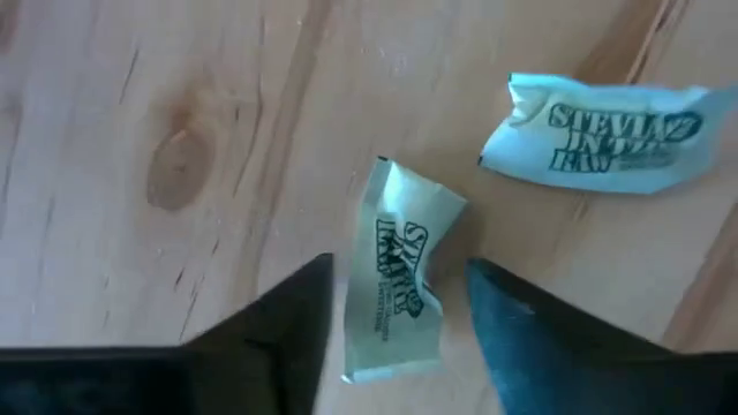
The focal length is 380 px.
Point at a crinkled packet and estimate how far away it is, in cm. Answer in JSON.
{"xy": [411, 208], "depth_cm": 9.5}
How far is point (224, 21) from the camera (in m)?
0.100
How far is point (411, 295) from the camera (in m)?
0.098
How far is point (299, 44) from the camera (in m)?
0.101
